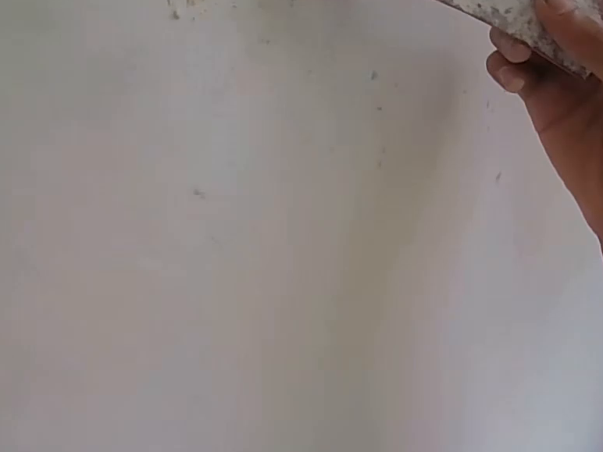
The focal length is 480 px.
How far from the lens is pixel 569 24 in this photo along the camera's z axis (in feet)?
0.51

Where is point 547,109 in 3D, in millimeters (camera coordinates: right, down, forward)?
(117, -60, 206)

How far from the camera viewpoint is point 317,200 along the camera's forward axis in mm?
208

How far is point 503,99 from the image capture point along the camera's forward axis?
0.25 metres

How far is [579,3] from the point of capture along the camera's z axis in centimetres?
16.4

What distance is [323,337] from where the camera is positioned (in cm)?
23.4

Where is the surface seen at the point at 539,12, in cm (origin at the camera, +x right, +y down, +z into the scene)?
(9.4, -8.9, 16.2)

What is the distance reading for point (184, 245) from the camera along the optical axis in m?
0.18

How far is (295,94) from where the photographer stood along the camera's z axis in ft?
0.61

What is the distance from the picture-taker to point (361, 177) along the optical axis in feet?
0.71

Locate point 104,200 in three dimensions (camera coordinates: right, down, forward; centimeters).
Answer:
(-7.1, -1.1, 16.4)

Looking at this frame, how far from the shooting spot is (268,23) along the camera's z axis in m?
0.17
